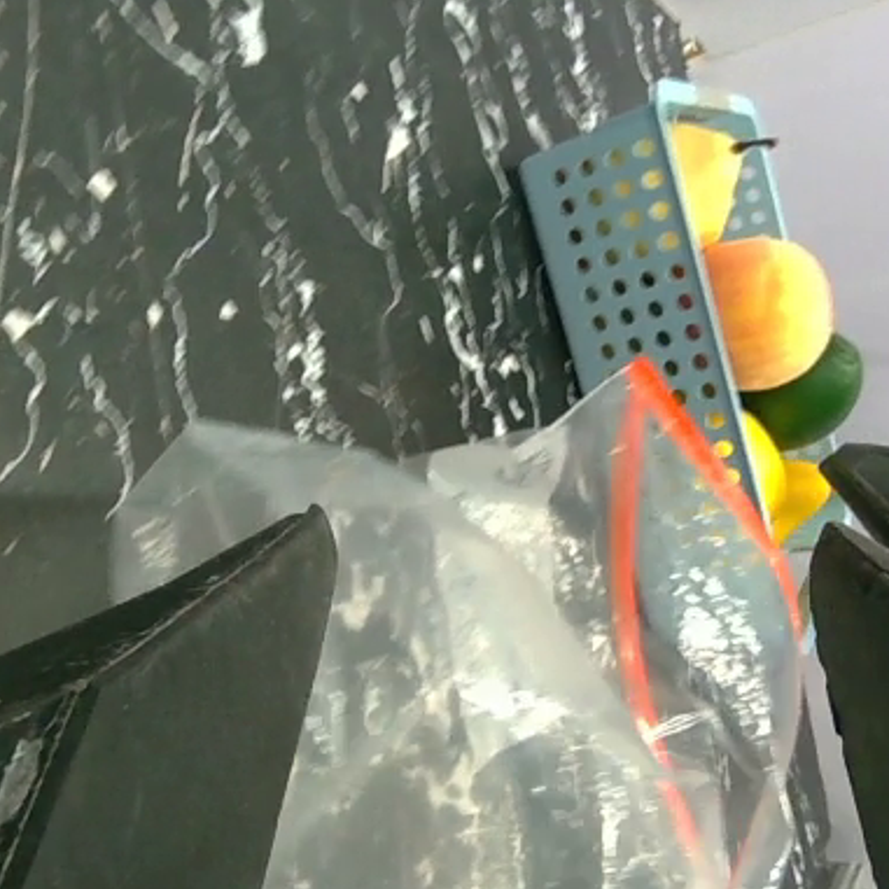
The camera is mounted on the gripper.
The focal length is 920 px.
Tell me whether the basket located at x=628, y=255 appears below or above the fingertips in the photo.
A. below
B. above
B. above
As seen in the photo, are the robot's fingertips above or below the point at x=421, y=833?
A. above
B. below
A. above
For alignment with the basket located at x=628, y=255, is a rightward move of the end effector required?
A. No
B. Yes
B. Yes
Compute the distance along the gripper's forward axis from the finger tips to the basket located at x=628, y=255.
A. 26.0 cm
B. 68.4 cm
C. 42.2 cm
A. 26.0 cm
